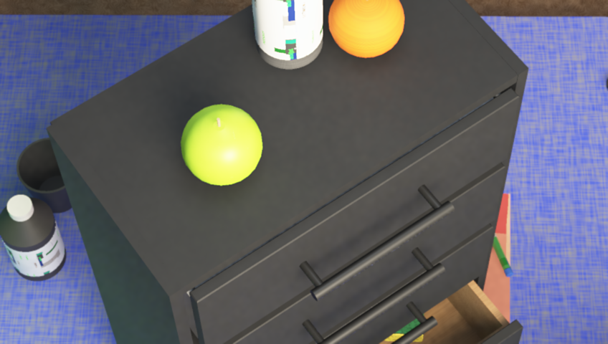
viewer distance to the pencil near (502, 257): 6.4 feet.
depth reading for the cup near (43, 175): 6.6 feet.
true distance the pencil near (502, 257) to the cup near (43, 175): 2.0 feet.
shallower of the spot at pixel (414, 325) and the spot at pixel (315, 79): The spot at pixel (315, 79).
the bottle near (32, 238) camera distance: 6.1 feet.
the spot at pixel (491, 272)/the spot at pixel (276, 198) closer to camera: The spot at pixel (276, 198).
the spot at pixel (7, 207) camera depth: 6.0 feet.
